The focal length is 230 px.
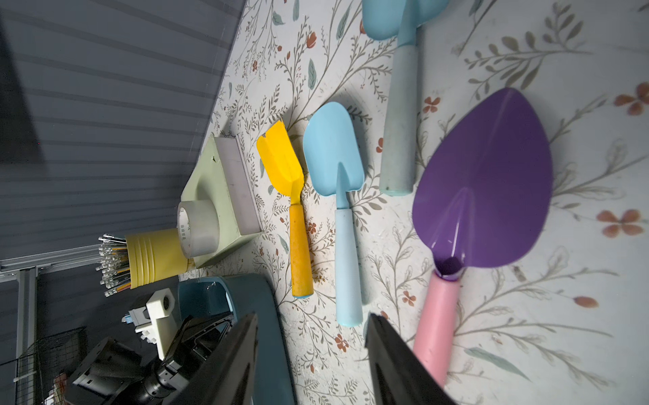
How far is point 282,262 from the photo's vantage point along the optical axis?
336 mm

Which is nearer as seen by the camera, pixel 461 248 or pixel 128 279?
pixel 461 248

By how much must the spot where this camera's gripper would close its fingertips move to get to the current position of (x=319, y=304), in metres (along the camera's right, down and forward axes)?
(0.006, 0.072, 0.187)

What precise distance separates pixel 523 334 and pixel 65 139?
731 mm

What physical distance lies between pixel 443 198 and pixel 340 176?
10.3 cm

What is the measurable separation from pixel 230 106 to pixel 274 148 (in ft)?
0.603

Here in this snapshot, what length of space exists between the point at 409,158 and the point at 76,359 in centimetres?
85.6

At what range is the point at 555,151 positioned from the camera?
12.6 cm

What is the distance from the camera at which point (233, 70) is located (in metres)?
0.403

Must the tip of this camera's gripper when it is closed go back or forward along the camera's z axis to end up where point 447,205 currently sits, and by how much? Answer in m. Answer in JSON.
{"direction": "forward", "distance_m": 0.053}

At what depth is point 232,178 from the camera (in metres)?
0.372

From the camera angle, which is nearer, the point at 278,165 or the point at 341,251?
the point at 341,251

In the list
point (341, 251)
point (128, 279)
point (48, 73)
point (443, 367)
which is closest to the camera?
point (443, 367)

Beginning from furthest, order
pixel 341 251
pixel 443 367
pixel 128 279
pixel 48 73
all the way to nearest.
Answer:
pixel 128 279 > pixel 48 73 > pixel 341 251 > pixel 443 367

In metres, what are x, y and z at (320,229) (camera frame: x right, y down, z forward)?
(0.007, 0.034, 0.271)

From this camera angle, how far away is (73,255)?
731 mm

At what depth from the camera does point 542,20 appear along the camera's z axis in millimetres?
126

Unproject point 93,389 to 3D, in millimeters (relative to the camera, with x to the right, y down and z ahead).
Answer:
(-302, 245, 311)

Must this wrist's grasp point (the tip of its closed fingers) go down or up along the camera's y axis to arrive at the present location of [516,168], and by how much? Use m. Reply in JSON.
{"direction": "up", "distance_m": 0.066}

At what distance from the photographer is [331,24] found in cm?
23.5

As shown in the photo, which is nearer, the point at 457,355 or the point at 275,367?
the point at 457,355

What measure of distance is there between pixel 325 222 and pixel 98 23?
0.439 metres

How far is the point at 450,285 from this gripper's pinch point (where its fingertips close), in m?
0.101

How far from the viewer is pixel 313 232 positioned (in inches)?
11.05

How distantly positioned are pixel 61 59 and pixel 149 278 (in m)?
0.401

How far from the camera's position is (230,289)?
32.6 cm

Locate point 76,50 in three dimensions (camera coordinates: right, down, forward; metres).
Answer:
(-0.373, -0.217, 0.355)
